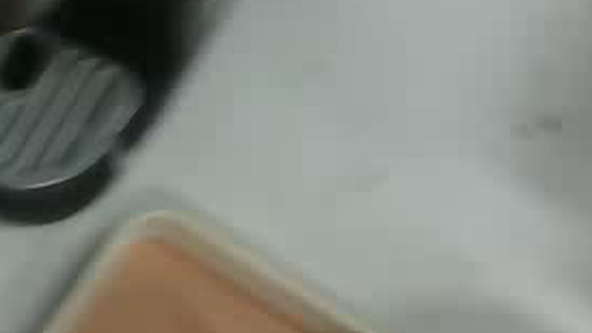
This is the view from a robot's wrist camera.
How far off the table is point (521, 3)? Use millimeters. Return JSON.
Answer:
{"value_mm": 0}
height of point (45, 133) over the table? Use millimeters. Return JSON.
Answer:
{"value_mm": 30}
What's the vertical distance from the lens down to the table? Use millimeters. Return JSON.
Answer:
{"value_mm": 525}
